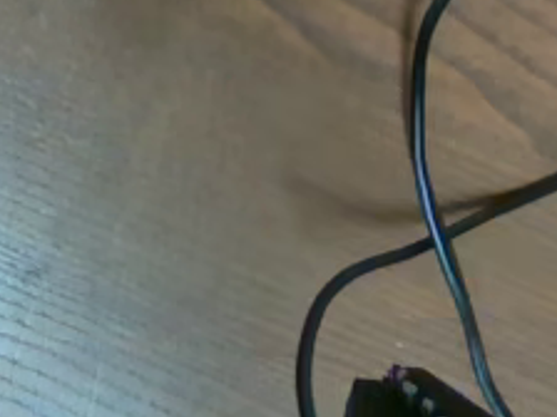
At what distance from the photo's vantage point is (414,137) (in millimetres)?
298

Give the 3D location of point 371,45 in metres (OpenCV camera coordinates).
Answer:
(0.031, -0.057, 0.289)

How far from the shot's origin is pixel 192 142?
27.8 cm

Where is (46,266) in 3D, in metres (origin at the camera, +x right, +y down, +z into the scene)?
(-0.080, 0.021, 0.272)

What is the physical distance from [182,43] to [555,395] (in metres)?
0.19

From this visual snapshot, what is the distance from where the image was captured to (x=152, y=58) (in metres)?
0.27

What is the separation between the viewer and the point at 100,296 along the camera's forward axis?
0.28 metres

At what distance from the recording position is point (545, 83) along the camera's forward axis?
308mm

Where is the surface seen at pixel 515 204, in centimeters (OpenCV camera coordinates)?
(8.2, -0.2, 31.4)

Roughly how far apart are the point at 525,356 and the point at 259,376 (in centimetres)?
9.9

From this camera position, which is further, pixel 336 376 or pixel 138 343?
pixel 336 376

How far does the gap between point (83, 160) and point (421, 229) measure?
0.12 metres

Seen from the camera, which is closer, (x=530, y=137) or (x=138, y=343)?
(x=138, y=343)

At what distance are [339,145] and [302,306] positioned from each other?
0.06 m

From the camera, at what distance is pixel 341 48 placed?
0.29 metres

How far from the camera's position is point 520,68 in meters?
0.30

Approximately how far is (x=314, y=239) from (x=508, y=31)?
10.0 cm

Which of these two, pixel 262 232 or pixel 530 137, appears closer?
pixel 262 232

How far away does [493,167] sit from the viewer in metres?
0.31

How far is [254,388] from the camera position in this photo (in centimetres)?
30.1

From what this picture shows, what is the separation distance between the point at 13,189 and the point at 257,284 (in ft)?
0.30
